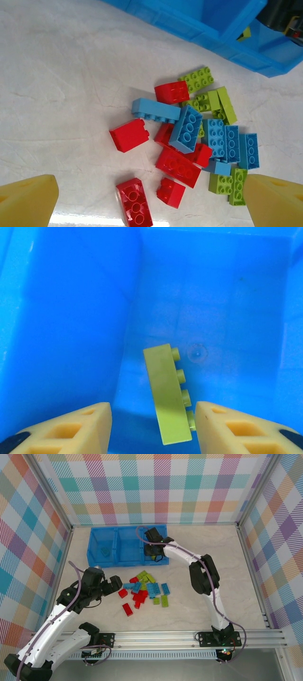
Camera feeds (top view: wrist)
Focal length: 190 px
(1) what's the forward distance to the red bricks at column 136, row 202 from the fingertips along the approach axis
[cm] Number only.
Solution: 10.1
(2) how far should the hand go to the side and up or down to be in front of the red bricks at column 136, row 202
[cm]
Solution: 1.7 left, 14.0 down
